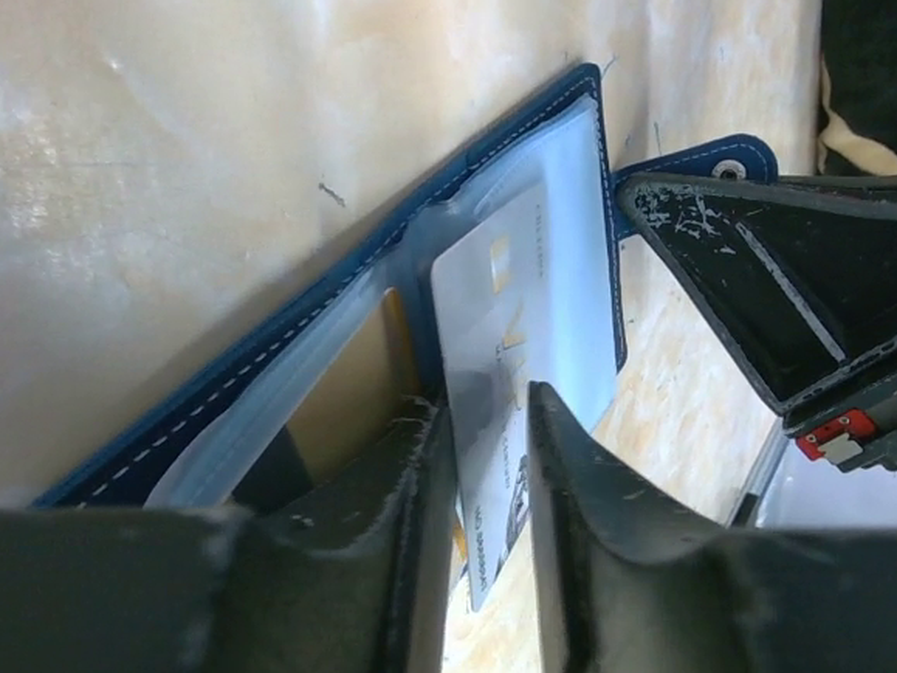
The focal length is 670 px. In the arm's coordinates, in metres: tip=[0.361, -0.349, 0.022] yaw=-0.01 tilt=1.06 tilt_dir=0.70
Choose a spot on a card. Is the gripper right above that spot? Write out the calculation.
Card: at (488, 275)
Where the gripper would land: (481, 395)
Offset right in the picture ≈ 0.003 m
Offset up in the picture ≈ 0.027 m
Picture right, in the arm's axes = (cos(yaw), sin(yaw)) = (cos(-0.01), sin(-0.01)) = (1.000, -0.010)
Picture up, in the arm's axes = (-sin(yaw), cos(yaw)) = (0.010, 1.000)
Move = offset right × picture right + offset up × picture up = 0.003 × (1.000, -0.010) + 0.027 × (0.010, 1.000) = (0.003, 0.027) m
Goal = tip + move = (0.361, -0.349) + (0.003, 0.027) = (0.364, -0.322) m
Length of the move = √(0.003² + 0.027²) = 0.027 m
Lined up (within 0.02 m)? 0.027 ≥ 0.02, so no
